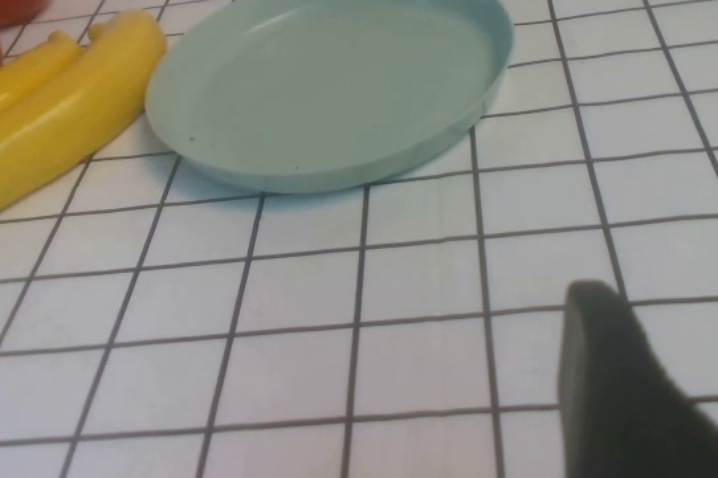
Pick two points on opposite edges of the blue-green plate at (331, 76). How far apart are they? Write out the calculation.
Real size ≈ 18.9 cm
Opposite edges: (151, 122), (515, 38)
Size in the image = √((515 − 151)² + (122 − 38)²) = 374 px
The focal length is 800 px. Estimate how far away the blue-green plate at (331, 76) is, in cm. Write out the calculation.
Depth = focal length × real size / size in the image = 800 × 18.9 / 374 = 40.4 cm
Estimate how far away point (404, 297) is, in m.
0.313
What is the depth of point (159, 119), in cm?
40.9
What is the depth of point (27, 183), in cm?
39.6
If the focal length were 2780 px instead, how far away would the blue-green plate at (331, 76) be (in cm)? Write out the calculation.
Depth = focal length × real size / size in the image = 2780 × 18.9 / 374 = 140.5 cm
